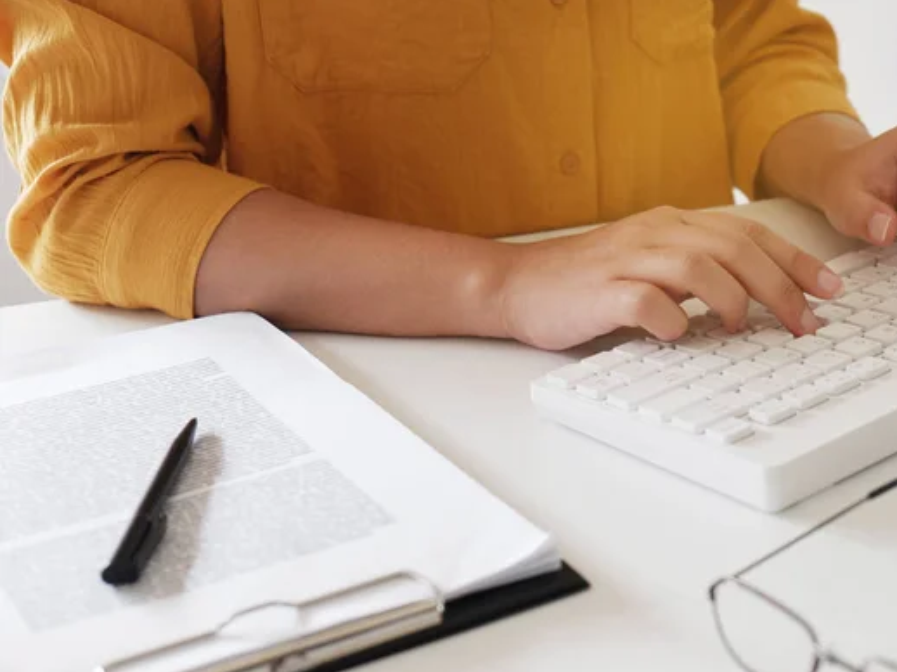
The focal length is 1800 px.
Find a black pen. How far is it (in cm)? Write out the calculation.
Position in the image: (149, 515)
Edge pixels: (116, 584), (194, 418)
Apparent size = sqrt((194 - 116)**2 + (584 - 418)**2) = 183 px
Real size ~ 8.1 cm
Distance = focal length * real size / apparent size = 1800 * 8.1 / 183 = 79.7 cm
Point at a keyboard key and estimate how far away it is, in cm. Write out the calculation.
Position in the image: (650, 388)
Edge pixels: (606, 402), (693, 371)
Apparent size = sqrt((693 - 606)**2 + (402 - 371)**2) = 92 px
Real size ~ 4.6 cm
Distance = focal length * real size / apparent size = 1800 * 4.6 / 92 = 90.0 cm
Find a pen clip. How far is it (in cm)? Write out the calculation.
Position in the image: (135, 553)
Edge pixels: (109, 582), (165, 515)
Apparent size = sqrt((165 - 109)**2 + (582 - 515)**2) = 87 px
Real size ~ 3.8 cm
Distance = focal length * real size / apparent size = 1800 * 3.8 / 87 = 78.6 cm
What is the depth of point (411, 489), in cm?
83.4
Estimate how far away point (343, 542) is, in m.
0.79
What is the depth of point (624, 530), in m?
0.82
